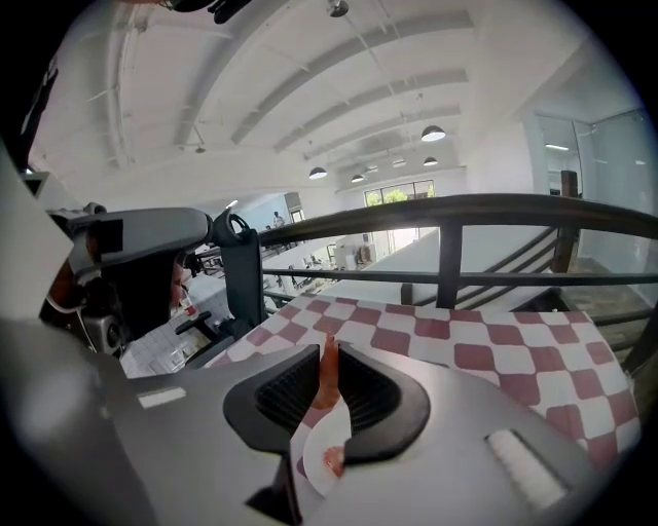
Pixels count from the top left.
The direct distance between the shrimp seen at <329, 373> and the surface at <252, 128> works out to four hundred sixty-nine centimetres.
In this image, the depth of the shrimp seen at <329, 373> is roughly ten centimetres.
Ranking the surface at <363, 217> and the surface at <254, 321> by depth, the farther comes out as the surface at <254, 321>.
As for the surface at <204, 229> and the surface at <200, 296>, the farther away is the surface at <200, 296>.
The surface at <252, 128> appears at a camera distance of two hundred seventy-eight centimetres.
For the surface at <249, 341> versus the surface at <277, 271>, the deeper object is the surface at <277, 271>.
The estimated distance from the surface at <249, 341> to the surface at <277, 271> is forty-nine centimetres.
